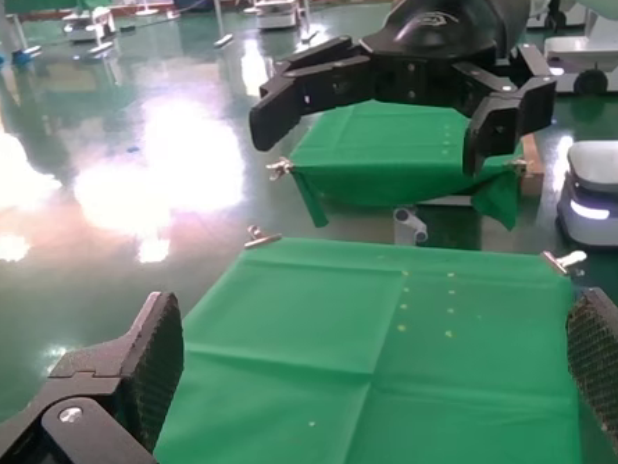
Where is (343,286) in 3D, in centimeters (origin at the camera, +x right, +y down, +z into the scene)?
(6.0, 9.5, 103.1)

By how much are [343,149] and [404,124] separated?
26.2 centimetres

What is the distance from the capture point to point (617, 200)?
2.273m

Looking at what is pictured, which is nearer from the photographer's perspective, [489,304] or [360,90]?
[360,90]

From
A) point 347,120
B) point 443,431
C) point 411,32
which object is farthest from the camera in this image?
point 347,120

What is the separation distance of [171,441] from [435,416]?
1.104 ft

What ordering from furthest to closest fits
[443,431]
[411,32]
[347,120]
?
[347,120], [443,431], [411,32]

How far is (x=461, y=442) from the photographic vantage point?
0.720 m

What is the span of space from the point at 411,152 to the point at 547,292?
773mm

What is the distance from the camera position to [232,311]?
990 millimetres

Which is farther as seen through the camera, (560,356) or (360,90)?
(560,356)

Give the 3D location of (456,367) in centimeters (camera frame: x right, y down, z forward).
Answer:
(21.0, 19.3, 84.3)

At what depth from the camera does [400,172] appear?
1.622 m

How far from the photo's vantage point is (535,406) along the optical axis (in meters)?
0.767

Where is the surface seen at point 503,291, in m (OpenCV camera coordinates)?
(0.325, 0.099, 0.992)

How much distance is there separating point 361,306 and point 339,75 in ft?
2.169

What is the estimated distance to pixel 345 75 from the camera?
0.358m

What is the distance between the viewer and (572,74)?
4481 millimetres

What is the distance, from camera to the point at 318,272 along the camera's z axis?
1.074 meters

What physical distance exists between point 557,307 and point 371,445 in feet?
1.373

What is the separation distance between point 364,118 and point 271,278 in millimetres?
1012

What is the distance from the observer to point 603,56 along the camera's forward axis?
4.382 meters
